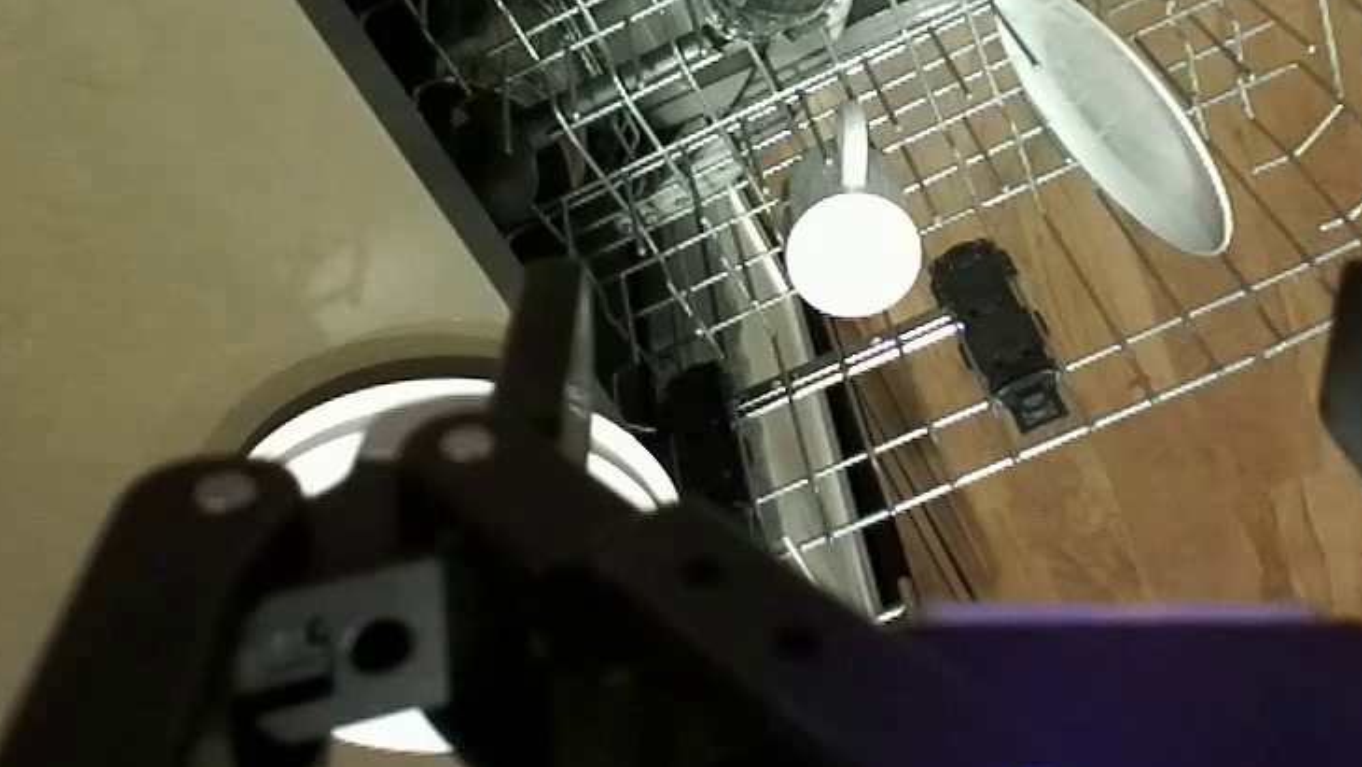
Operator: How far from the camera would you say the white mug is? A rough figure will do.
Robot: 810 millimetres, roughly.
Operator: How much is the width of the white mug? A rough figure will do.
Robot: Maybe 74 millimetres.
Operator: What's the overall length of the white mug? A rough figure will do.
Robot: Roughly 106 millimetres.
